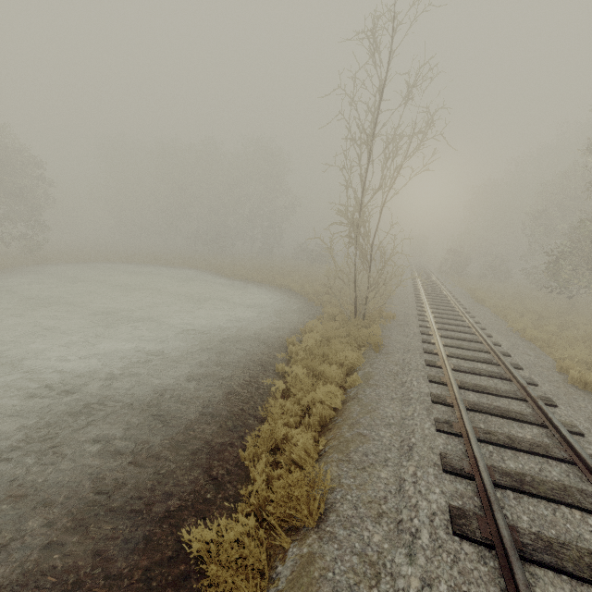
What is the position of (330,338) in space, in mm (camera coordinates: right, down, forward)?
(1257, 1525, 10727)

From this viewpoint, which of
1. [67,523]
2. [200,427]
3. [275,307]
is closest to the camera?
[67,523]

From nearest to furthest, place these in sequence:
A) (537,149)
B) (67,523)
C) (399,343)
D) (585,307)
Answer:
1. (67,523)
2. (399,343)
3. (585,307)
4. (537,149)

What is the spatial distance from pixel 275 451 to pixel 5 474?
14.1 ft

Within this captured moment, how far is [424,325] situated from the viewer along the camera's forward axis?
1169 cm

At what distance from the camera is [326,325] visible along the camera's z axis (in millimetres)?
12156

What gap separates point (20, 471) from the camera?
4.76 metres

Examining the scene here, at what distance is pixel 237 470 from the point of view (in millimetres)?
4965

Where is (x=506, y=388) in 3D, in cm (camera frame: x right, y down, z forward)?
(494, 216, 695)

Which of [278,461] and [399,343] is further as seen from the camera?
[399,343]

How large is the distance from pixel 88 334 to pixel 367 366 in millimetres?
10034

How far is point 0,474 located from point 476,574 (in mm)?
6694

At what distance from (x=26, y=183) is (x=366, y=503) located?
1358 inches

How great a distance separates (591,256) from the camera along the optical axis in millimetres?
17078

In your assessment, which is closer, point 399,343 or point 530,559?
point 530,559

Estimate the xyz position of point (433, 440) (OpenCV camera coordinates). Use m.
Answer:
(2.28, 2.40, 4.91)

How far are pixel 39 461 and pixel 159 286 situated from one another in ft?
55.9

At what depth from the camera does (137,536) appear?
3822 millimetres

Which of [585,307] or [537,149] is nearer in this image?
[585,307]

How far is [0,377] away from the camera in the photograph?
24.9 feet

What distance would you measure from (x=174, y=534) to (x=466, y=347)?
9.07 metres
